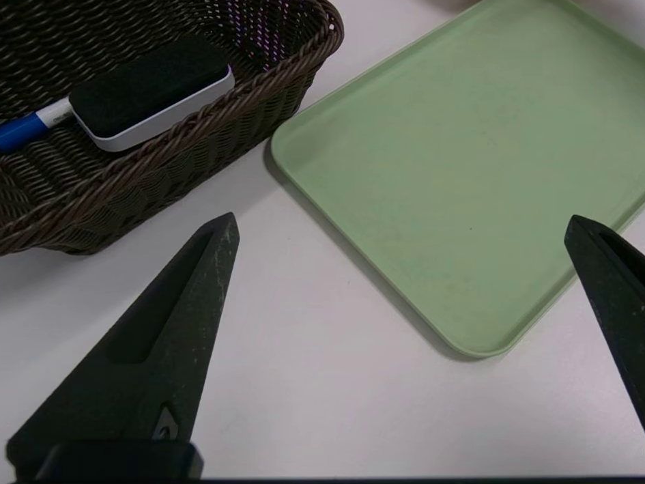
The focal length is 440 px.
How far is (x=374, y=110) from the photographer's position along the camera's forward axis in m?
0.42

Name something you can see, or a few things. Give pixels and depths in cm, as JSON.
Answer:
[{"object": "blue cap", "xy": [33, 129], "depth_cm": 38.9}, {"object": "green tray", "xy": [491, 160], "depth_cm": 38.8}, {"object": "white worktop", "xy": [312, 405], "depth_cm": 30.9}, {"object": "dark brown basket", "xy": [87, 200], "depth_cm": 27.2}, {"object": "whiteboard eraser", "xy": [149, 91], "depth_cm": 37.4}]

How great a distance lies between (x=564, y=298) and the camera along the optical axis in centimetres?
33.0

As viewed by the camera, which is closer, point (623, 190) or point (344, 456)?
point (344, 456)

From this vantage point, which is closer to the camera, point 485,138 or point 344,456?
point 344,456

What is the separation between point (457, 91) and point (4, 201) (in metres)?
0.39

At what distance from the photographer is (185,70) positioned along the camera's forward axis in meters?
0.38

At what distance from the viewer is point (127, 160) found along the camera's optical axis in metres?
0.28

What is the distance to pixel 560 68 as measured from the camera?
0.43 metres

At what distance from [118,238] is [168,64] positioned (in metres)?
0.15

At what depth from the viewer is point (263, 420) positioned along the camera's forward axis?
1.010ft

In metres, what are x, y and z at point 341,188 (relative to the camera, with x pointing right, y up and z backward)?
(0.018, 0.047, -0.383)

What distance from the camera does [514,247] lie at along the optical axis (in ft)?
1.15

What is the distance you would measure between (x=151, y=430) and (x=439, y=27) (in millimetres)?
481

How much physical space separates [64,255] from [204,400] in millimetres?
169

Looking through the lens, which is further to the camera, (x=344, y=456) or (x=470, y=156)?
(x=470, y=156)

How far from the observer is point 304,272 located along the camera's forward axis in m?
0.35

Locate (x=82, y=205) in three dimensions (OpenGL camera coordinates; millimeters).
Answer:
(-139, 21, -271)
